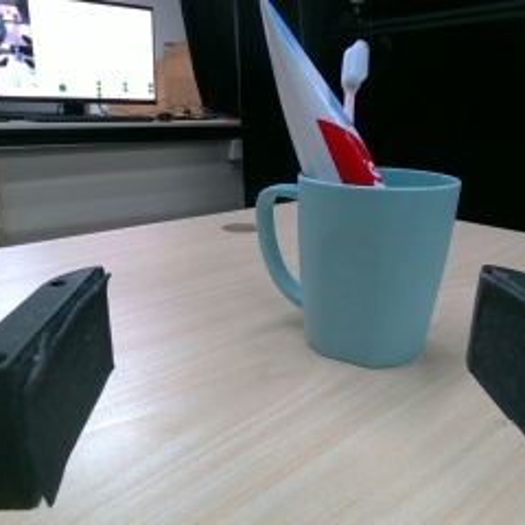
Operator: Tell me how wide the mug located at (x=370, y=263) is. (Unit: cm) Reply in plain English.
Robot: The real-world width of the mug located at (x=370, y=263) is close to 9.9cm.
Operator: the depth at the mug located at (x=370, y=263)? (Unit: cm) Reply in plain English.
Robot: In camera coordinates, the mug located at (x=370, y=263) has a depth of 24.8cm.
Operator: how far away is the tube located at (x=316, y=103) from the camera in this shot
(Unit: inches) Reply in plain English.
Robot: The tube located at (x=316, y=103) appears at a camera distance of 10.3in.
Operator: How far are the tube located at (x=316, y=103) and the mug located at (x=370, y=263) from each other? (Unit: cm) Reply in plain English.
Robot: Straight-line distance, the tube located at (x=316, y=103) to the mug located at (x=370, y=263): 9.3cm.
